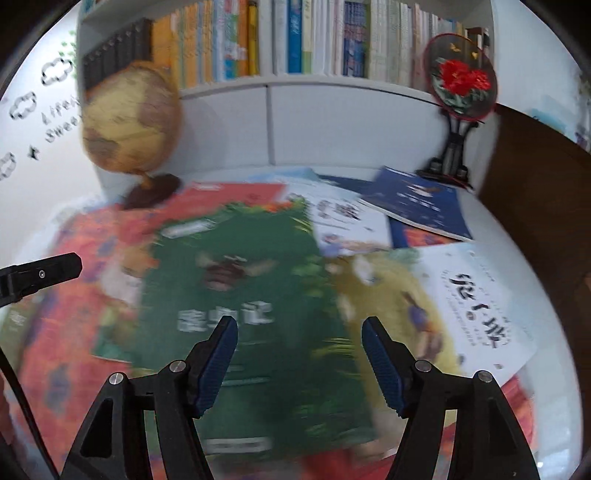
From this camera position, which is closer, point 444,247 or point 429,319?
point 429,319

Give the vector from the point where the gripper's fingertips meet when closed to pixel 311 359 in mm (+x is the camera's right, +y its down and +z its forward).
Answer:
(7, 27, 9)

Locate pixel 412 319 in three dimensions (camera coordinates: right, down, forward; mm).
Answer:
(92, 47, 163)

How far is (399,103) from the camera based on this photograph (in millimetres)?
334

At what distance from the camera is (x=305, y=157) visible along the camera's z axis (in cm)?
43.6

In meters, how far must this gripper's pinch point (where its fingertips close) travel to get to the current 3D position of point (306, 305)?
0.04

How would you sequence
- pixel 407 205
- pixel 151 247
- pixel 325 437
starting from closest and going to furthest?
pixel 325 437
pixel 151 247
pixel 407 205

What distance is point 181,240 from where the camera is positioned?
20.4 centimetres

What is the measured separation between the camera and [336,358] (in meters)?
0.14

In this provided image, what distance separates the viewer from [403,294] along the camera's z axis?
18.0 centimetres

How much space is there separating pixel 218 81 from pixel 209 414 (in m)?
0.54

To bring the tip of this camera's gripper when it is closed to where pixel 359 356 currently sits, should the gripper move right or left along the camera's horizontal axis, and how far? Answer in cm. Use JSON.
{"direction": "right", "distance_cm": 3.9}

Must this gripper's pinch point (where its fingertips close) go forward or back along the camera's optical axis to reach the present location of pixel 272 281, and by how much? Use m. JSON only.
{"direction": "forward", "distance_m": 0.048}

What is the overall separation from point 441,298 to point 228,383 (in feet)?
0.62

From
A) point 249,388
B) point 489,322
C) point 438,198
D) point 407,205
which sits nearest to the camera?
point 249,388

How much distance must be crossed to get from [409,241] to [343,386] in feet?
0.61

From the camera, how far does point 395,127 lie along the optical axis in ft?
1.22

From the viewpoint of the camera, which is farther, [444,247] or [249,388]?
[444,247]

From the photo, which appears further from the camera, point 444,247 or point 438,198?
point 438,198

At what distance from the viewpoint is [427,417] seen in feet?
0.15

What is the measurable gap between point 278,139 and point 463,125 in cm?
40.9

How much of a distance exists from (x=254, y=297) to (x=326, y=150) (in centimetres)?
37.1

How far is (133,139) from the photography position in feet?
0.76

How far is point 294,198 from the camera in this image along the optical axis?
0.887 ft

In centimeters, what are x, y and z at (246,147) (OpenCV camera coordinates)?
(-10.6, -23.5, 42.0)

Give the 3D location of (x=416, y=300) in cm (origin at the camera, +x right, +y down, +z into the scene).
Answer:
(10.2, 3.4, 17.6)

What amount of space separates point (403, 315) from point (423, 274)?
0.180ft
